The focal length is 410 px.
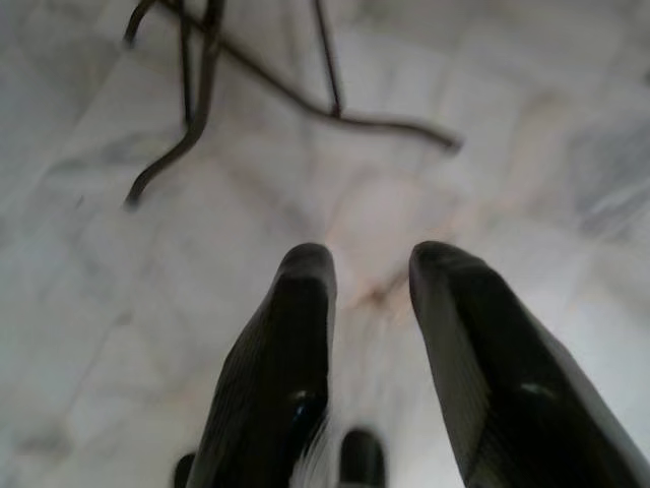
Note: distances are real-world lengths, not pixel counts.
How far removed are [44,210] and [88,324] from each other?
27.4 cm

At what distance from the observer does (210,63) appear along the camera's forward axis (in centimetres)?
52.2

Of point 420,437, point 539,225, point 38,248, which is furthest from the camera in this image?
point 38,248

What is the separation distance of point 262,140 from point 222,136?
8.6 cm

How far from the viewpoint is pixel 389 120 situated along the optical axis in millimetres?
807

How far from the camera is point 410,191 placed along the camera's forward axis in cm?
76.0

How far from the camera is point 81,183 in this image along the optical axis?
0.864 meters

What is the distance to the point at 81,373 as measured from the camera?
0.767 meters

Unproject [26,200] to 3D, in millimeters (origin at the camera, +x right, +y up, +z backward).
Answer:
(-642, 87, -876)

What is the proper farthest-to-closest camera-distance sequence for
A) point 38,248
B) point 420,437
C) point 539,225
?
point 38,248 → point 539,225 → point 420,437

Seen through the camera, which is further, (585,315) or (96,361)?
(96,361)

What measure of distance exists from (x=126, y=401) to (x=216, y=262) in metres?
0.290

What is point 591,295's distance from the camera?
65.2 centimetres

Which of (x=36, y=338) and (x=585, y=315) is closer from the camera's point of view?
(x=585, y=315)

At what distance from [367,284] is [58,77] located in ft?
2.828

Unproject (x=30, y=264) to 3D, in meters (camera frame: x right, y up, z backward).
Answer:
(-0.607, -0.048, -0.840)

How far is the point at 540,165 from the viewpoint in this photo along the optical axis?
2.503 feet

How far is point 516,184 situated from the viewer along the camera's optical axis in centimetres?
75.4

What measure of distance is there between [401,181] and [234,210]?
328mm

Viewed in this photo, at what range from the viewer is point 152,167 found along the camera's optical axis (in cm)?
73.5

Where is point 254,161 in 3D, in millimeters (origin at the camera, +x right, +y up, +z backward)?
(-145, 160, -826)

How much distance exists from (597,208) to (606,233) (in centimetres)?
5.0

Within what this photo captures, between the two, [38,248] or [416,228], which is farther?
[38,248]
